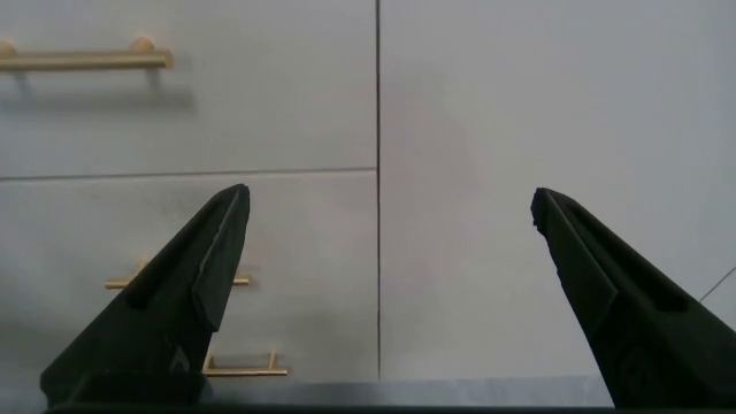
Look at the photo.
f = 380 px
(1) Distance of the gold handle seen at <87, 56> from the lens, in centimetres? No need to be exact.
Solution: 23 cm
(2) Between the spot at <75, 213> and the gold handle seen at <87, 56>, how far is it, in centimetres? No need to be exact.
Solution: 18 cm
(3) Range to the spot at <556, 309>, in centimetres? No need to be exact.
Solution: 51 cm
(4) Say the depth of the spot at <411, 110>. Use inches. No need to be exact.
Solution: 11 in
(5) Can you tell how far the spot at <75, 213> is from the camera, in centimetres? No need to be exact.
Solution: 34 cm
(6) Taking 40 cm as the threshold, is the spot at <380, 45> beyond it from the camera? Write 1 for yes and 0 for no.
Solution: 0
